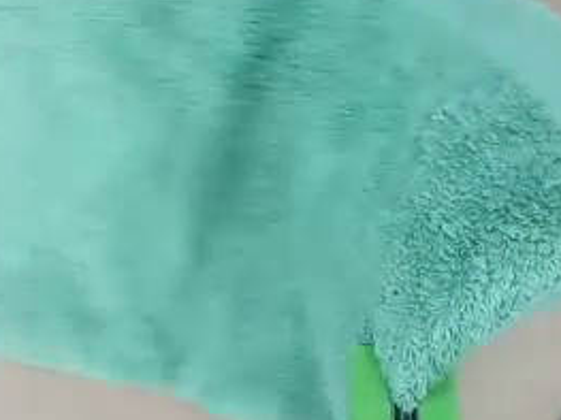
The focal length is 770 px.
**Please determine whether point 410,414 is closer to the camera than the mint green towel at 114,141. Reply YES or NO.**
YES

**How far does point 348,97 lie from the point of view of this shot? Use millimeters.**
228 mm

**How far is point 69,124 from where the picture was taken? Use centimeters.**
21.4 cm

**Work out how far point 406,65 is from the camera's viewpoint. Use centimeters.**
23.1 cm

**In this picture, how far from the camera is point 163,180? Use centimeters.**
22.3 cm

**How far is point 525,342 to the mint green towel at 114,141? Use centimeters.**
18.2 cm

